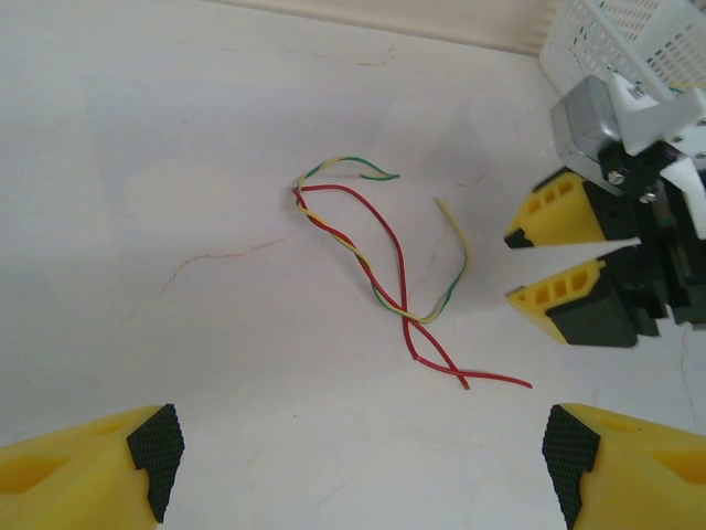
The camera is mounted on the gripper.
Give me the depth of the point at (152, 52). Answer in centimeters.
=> 36.4 cm.
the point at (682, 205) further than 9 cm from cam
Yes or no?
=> yes
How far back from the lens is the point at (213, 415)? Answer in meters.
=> 0.240 m, roughly.
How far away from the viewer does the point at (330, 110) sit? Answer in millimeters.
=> Roughly 401 mm.
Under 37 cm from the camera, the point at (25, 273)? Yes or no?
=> yes
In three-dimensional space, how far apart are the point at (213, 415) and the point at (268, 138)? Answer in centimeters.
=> I'd say 22.2 cm.
